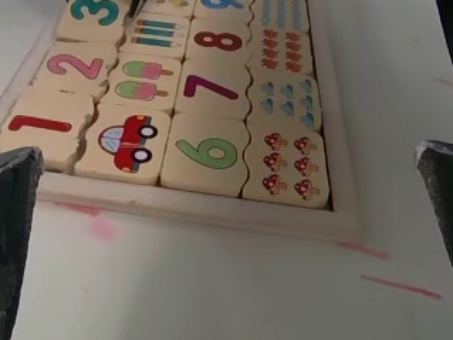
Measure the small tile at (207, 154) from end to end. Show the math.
Real size ≈ 2.6 cm
Edges: (168, 149), (243, 160)
Size in the image = √((243 − 168)² + (160 − 149)²) = 76 px
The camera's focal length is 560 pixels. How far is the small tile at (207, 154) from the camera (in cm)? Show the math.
Distance = focal length × real size ÷ size in the image = 560 × 2.6 ÷ 76 = 19.2 cm
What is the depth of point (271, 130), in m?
0.208
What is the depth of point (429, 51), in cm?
27.2
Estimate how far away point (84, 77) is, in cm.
22.5
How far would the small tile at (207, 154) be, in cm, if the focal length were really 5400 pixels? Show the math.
Distance = focal length × real size ÷ size in the image = 5400 × 2.6 ÷ 76 = 184.7 cm
